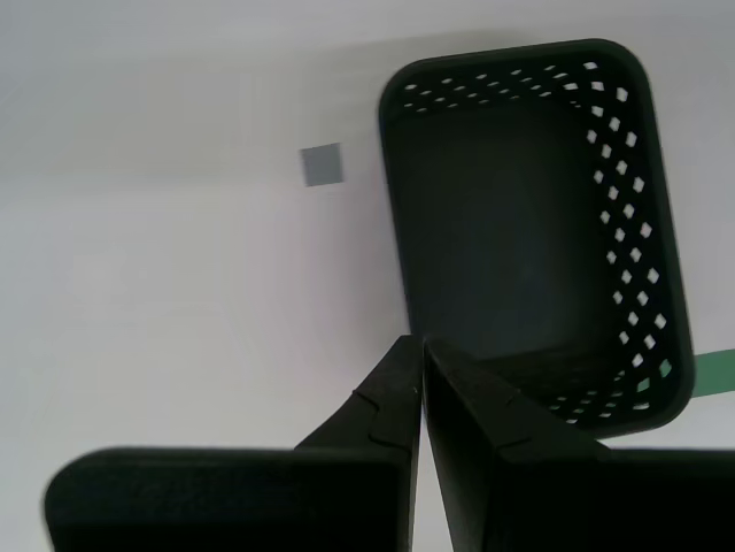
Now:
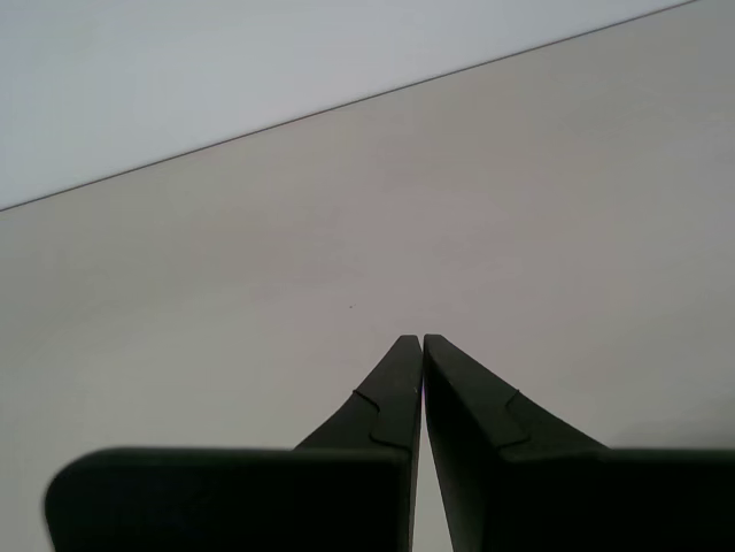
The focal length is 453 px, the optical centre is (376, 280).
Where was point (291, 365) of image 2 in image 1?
[231, 68]
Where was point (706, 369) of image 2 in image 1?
[697, 165]
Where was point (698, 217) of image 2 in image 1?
out of view
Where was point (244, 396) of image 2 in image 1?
[168, 95]
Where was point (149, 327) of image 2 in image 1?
out of view
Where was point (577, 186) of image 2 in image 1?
out of view
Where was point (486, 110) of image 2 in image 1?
out of view
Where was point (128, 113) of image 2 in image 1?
out of view
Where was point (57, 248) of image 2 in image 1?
out of view
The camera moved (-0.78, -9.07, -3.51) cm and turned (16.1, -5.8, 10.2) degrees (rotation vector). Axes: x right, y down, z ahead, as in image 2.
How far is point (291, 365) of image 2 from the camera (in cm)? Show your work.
Same point in image 1: (231, 68)
Lens distortion: small
With the camera's turn undone = (231, 68) rotated by (-16.1, 5.8, -10.2) degrees = (268, 233)
Parallax in y = 233 - 365 = -132 px
Pixels from centre = 233 - 280 = -47 px
Depth = (focal length * move down - pixels from centre * move ahead) / parallax = (453 * (-9.07) - (-47) * (-3.51)) / (-132) = (-4108.71 - 164.97) / (-132) = -4273.68 / (-132) = 32.4 cm
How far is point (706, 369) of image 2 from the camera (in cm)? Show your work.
Same point in image 1: (697, 165)
Lens distortion: small
With the camera's turn undone = (697, 165) rotated by (-16.1, 5.8, -10.2) degrees = (737, 230)
Parallax in y = 230 - 369 = -139 px
Pixels from centre = 230 - 280 = -50 px
Depth = (focal length * move down - pixels from centre * move ahead) / parallax = (453 * (-9.07) - (-50) * (-3.51)) / (-139) = (-4108.71 - 175.5) / (-139) = -4284.21 / (-139) = 30.8 cm
